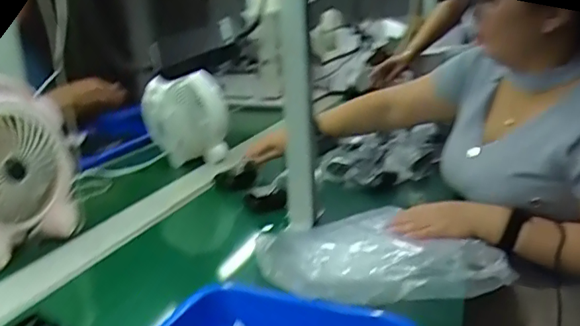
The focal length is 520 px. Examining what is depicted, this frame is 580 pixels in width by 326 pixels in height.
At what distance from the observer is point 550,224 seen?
0.79 m

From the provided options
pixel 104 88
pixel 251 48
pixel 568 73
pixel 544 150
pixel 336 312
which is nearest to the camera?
pixel 336 312

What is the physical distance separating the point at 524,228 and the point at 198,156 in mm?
780

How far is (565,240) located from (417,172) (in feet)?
1.21

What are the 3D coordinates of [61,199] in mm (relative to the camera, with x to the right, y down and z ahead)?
(-401, 64, 911)

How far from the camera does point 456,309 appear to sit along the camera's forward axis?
64.1 cm

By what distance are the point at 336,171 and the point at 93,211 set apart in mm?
673

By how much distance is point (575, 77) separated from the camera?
3.028 feet

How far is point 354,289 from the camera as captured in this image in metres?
0.65

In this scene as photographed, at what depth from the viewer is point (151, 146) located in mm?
1286

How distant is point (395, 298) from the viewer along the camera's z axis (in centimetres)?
64.4

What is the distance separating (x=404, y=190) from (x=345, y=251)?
1.059 ft

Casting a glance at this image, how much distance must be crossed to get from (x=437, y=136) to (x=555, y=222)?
0.44 m

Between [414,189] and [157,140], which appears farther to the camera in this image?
[157,140]

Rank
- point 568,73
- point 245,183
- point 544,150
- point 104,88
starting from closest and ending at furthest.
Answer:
point 544,150, point 568,73, point 245,183, point 104,88

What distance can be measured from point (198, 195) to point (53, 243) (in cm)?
34.6

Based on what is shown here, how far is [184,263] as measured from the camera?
54.22 inches

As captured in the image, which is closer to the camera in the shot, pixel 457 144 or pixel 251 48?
pixel 457 144

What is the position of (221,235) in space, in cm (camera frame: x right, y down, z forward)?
(-17.0, 18.0, 129.2)

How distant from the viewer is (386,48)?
2.03 meters

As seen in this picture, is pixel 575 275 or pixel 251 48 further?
pixel 251 48

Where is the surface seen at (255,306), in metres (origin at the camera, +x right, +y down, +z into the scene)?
(-0.040, 0.164, 0.593)

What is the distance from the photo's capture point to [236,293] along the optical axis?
0.60 meters
